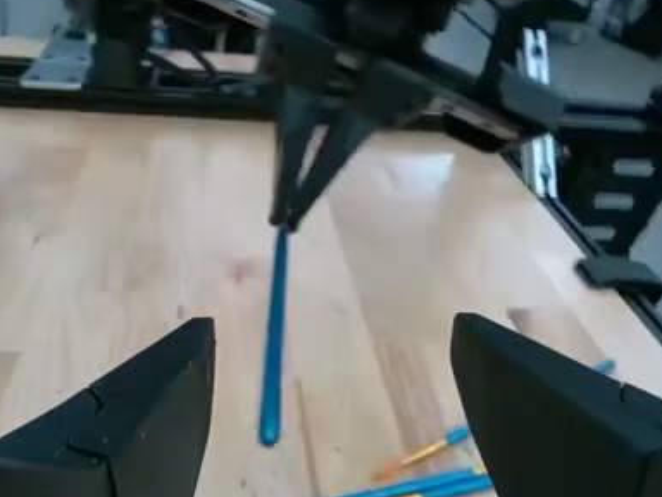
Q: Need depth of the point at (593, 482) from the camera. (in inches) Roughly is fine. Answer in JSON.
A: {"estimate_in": 3}
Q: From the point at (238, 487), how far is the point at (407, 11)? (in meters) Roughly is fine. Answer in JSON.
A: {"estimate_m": 0.21}
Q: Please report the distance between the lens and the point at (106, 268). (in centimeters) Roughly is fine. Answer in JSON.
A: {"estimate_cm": 33}
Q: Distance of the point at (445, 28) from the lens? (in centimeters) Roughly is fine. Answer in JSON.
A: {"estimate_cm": 23}
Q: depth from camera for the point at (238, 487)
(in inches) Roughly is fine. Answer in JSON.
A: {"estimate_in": 9}
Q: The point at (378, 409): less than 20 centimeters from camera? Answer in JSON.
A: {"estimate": false}
